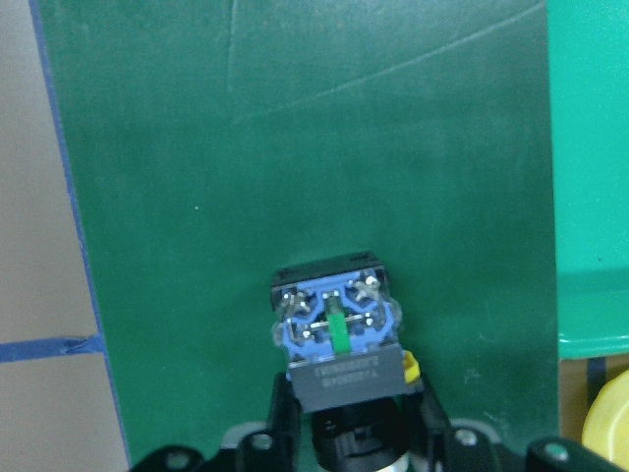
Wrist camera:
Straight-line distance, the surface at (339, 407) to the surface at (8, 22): 215mm.
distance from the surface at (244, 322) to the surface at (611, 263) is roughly 178mm
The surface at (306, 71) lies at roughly 140mm from the camera.
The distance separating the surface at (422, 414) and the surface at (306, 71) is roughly 107mm.
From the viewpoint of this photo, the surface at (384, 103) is 141mm away.
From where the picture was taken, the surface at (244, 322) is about 153mm away.
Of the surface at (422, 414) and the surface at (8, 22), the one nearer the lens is the surface at (422, 414).
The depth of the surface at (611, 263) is 218mm.
